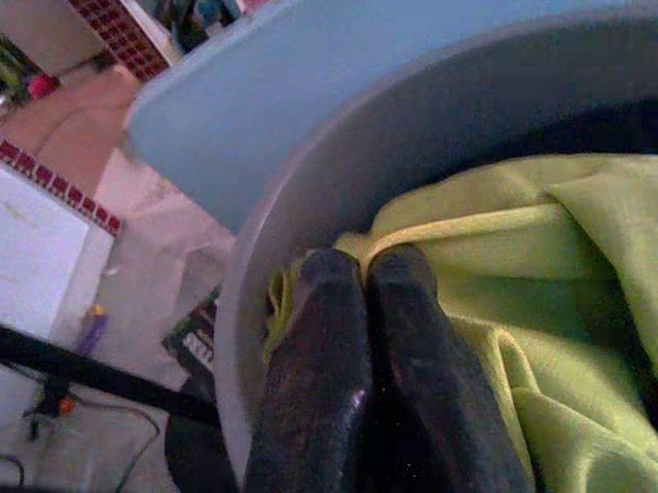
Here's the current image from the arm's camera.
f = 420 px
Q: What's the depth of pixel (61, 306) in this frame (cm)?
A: In this image, the depth of pixel (61, 306) is roughly 115.7 cm.
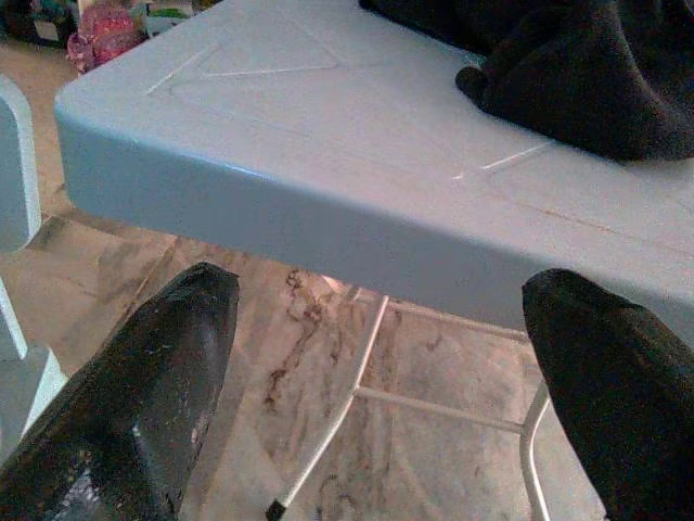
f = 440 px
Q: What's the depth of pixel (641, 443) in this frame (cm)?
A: In this image, the depth of pixel (641, 443) is roughly 6.5 cm.
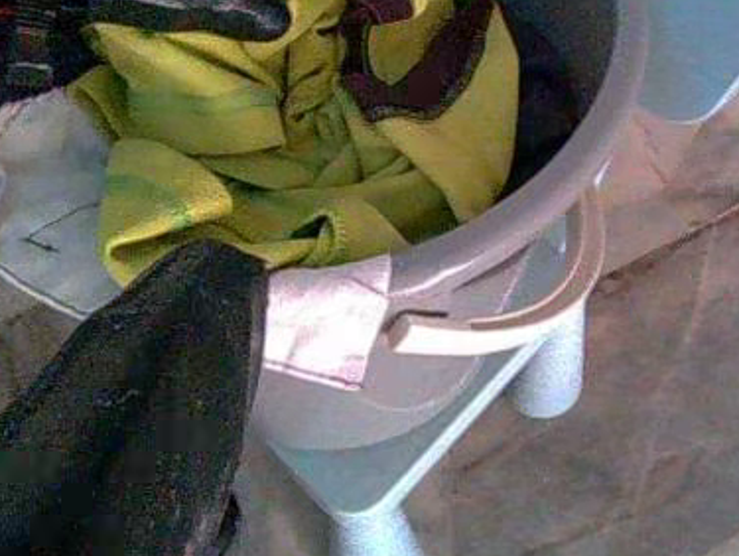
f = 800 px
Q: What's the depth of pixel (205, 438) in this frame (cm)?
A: In this image, the depth of pixel (205, 438) is roughly 8.4 cm.
